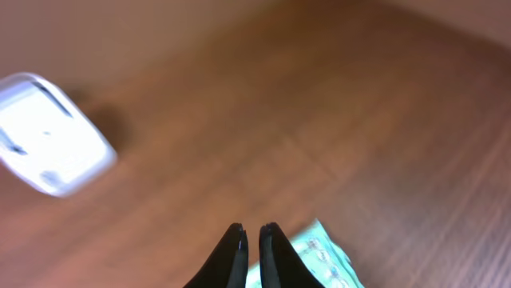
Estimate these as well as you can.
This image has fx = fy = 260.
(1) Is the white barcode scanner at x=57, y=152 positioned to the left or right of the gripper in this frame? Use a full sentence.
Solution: In this image, the white barcode scanner at x=57, y=152 sits on the gripper's left.
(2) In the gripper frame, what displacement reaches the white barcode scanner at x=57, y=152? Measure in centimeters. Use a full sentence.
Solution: Measured from the fingertips in the gripper frame, the white barcode scanner at x=57, y=152 lies 23.0cm to the left, 6.6cm down and 19.2cm forward.
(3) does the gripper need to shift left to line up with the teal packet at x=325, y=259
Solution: No.
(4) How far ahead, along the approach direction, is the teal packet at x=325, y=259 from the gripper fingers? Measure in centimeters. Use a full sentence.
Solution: Ignoring sideways offset, the teal packet at x=325, y=259 is ahead of the fingertips along the approach axis by 10.9cm.
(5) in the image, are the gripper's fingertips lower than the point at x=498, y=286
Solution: No.
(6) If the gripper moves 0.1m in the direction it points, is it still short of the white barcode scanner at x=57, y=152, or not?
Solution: Yes.
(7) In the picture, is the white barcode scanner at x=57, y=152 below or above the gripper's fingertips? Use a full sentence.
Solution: The white barcode scanner at x=57, y=152 appears above the gripper's fingertips in the picture.
